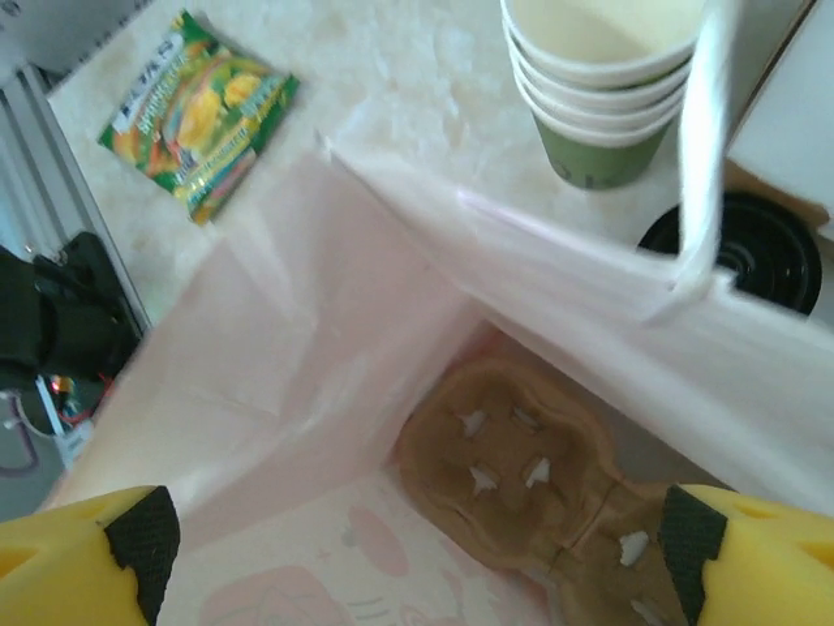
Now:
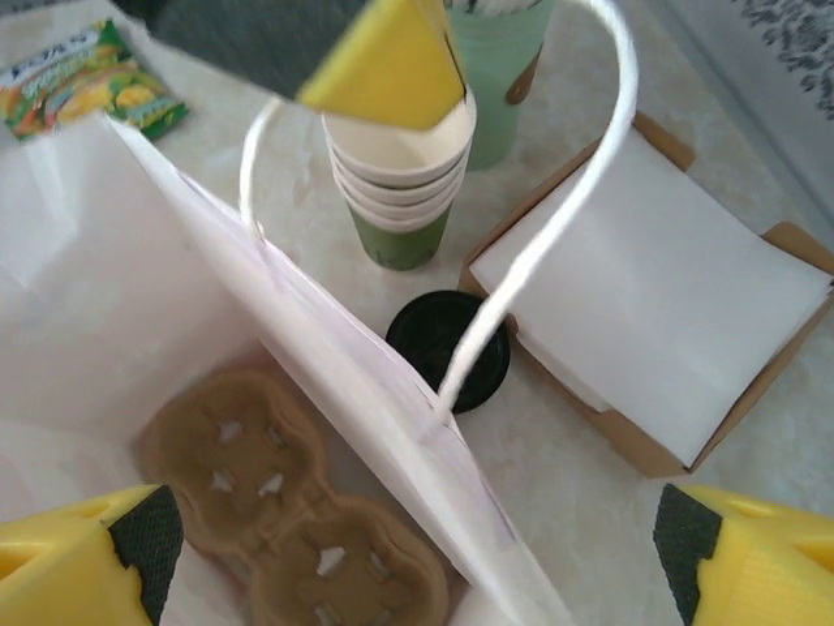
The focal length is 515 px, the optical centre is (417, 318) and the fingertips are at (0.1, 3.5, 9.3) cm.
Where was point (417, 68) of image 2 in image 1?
out of view
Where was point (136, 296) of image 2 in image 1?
[381, 354]
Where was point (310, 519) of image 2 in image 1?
[611, 517]
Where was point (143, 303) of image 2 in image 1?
[388, 355]
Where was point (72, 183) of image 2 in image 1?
[297, 260]
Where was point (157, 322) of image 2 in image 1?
[400, 363]
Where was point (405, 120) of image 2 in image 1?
out of view
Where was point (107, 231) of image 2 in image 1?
[347, 305]
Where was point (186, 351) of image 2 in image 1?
[424, 367]
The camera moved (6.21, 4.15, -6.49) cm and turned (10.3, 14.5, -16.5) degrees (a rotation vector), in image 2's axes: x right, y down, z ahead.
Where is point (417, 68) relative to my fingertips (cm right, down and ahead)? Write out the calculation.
Match in image 1: out of view, so can't triangulate
Estimated depth ≈ 11.7 cm
Right of the camera = (x - centre x) * depth / focal length = (417 - 417) * 11.7 / 515 = 0.0 cm
Down from the camera = (y - centre y) * depth / focal length = (68 - 318) * 11.7 / 515 = -5.7 cm
From the fingertips = (right, down, depth) - fingertips = (0.0, -5.7, 11.7) - (0.1, 3.5, 9.3) = (-0.1, -9.2, 2.4) cm
Between the fingers? no
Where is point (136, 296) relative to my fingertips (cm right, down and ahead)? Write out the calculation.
Match in image 1: (381, 354)
Lens distortion: small
With the camera's turn undone = (381, 354) rotated by (-10.3, -14.5, 16.5) degrees = (219, 420)
Shift in y = 420 - 296 = 124 px
Pixels from centre = 420 - 318 = 102 px
Depth = (focal length * move down - pixels from centre * move ahead) / shift = (515 * 4.15 - 102 * (-6.49)) / 124 = (2137.25 - (-661.98)) / 124 = 2799.23 / 124 = 22.6 cm
Right of the camera ≈ -12.5 cm
Down from the camera ≈ -1.0 cm
From the fingertips = (right, down, depth) - fingertips = (-12.5, -1.0, 22.6) - (0.1, 3.5, 9.3) = (-12.6, -4.5, 13.3) cm
Between the fingers? no
